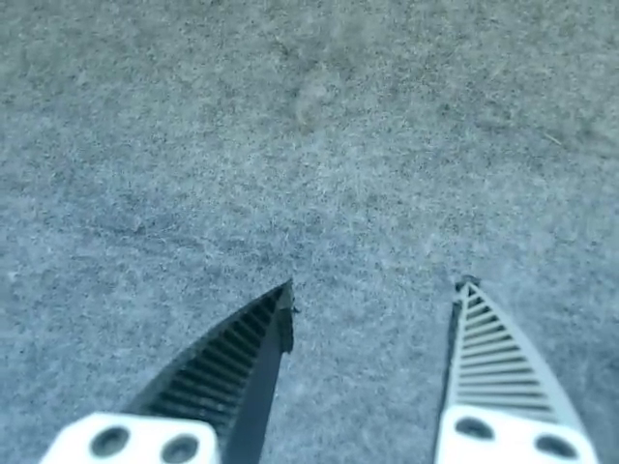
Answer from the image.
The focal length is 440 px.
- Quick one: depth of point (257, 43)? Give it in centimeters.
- Approximately 23.2 cm
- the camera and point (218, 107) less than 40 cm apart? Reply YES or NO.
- YES
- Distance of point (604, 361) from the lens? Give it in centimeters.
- Approximately 17.1 cm
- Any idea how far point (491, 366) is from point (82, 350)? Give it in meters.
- Approximately 0.165 m
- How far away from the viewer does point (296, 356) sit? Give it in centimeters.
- Approximately 17.9 cm
